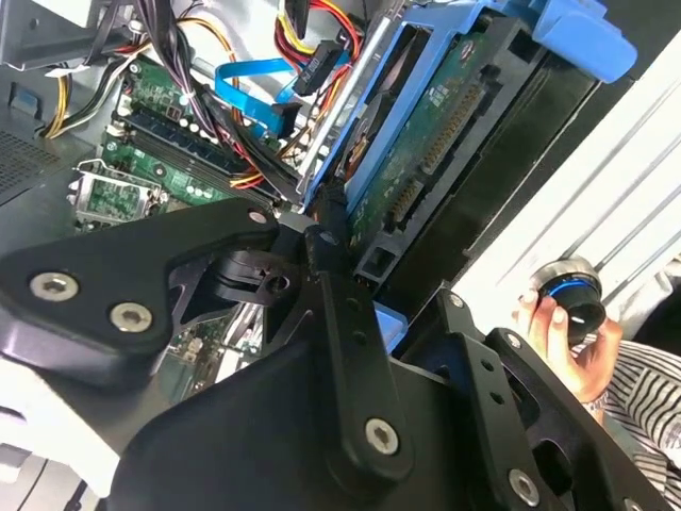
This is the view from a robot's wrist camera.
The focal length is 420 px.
Operator: From the camera, how far is the spot at (522, 152)? No need to be exact. Don't use digits.
Robot: Ten centimetres
Operator: Does the gap between the lens and the spot at (454, 361) exceed 20 centimetres? Write 1 for yes and 0 for no.
Robot: 0
Operator: Estimate depth: the spot at (200, 47). No need to be exact. Don't use digits.
Robot: Thirty-three centimetres
Operator: What's the camera depth reading for the spot at (587, 349)? No need to be exact. Don't use digits.
Robot: Forty-five centimetres
Operator: Identify the one closer to the camera: the spot at (474, 28) or the spot at (417, 390).
Robot: The spot at (417, 390)
Operator: So how far is the spot at (522, 152) from the spot at (417, 390)? No need to be exact. Don't use digits.
Robot: Six centimetres
Operator: If I'm looking through this camera, how far away is the spot at (562, 106)? No need to be exact. Don't use digits.
Robot: Ten centimetres
